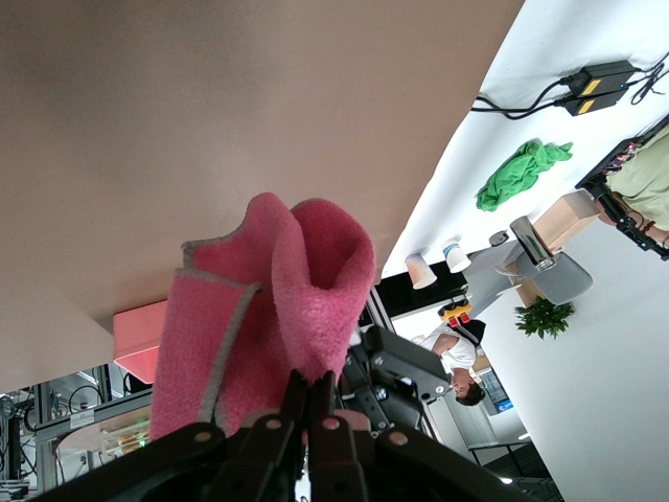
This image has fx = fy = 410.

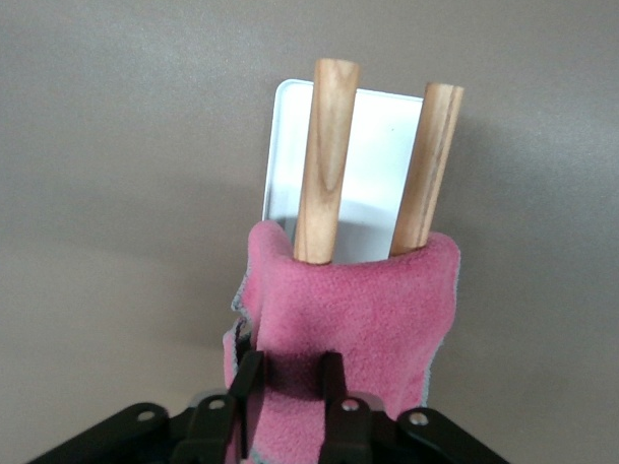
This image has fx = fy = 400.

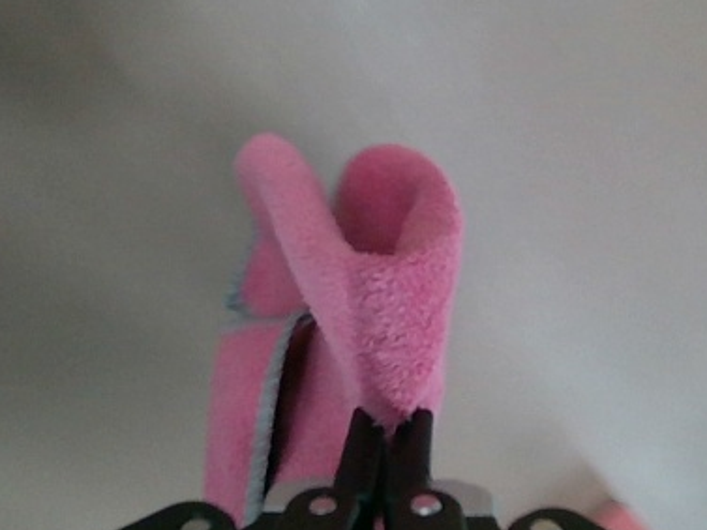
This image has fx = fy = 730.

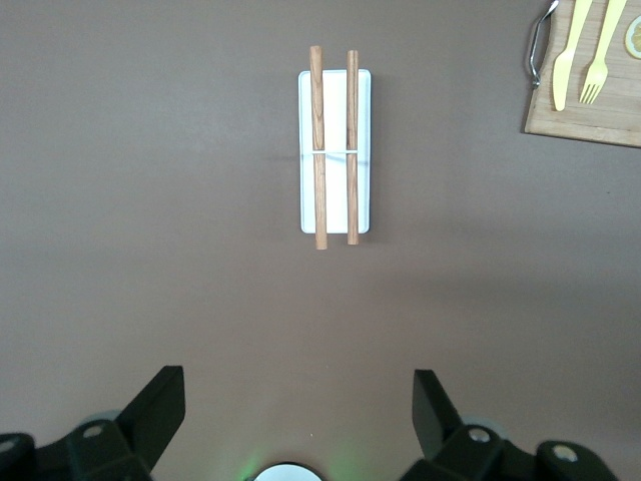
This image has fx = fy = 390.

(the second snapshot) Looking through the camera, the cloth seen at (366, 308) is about 14.7 cm away.
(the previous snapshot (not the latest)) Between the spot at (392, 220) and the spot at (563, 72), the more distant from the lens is the spot at (563, 72).
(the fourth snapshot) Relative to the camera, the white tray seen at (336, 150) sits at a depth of 51.3 cm.
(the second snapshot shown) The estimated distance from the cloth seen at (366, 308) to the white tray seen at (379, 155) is 13.3 cm.
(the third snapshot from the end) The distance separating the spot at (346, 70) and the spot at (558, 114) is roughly 19.4 cm.
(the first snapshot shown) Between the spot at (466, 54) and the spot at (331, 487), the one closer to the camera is the spot at (331, 487).
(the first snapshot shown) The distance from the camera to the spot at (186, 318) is 18.9 cm.
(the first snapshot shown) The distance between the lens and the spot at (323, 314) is 15.0 cm.
